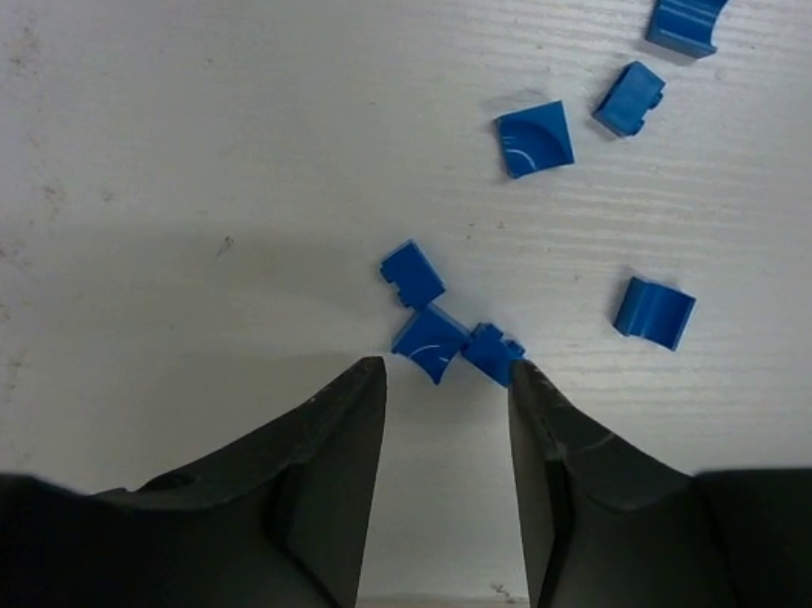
Ranking the objects by how close they appear to the image's bottom edge, closest first, does the tiny blue brick seen at column 533, row 135 rank above the small blue brick seen at column 407, row 267? Return JSON.
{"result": "no"}
If you number the objects in this photo along a horizontal line so that the tiny dark blue lego seen at column 691, row 2 gets a larger number than the small blue brick seen at column 407, row 267, do you start counting from the right or left? Return JSON.
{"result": "left"}
Would shifting the tiny blue brick seen at column 533, row 135 to the right, in the camera's view, reduce its clearance from the small blue brick seen at column 407, row 267? Return JSON.
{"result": "no"}
Compared with the tiny dark blue lego seen at column 691, row 2, which side edge of the frame is the tiny blue brick seen at column 533, row 135 farther from, right or left? Return JSON.
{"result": "right"}
